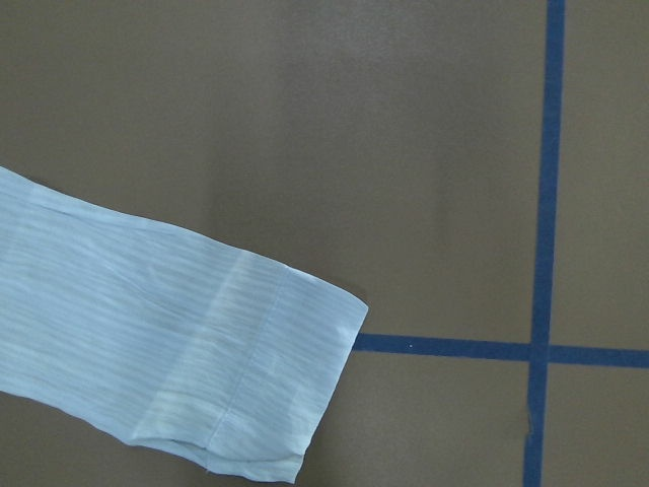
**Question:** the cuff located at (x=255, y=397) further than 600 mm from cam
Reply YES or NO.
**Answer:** NO

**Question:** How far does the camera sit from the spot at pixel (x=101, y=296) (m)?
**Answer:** About 0.267 m.

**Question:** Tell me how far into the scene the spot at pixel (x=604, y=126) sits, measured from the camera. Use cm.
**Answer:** Depth: 26.0 cm.

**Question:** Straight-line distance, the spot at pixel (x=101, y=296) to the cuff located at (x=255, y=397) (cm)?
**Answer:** Around 10.4 cm.

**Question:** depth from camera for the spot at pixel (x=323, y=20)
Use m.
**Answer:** Estimated at 0.265 m.

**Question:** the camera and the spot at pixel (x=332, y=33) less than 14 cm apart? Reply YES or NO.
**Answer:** NO

